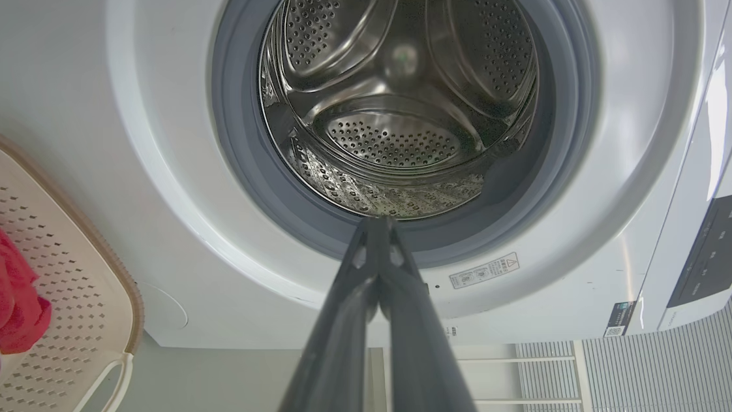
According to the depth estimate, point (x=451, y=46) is 583 millimeters from the camera.
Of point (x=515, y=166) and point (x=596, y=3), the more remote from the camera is point (x=515, y=166).
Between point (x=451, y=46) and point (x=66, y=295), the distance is 681 millimeters.
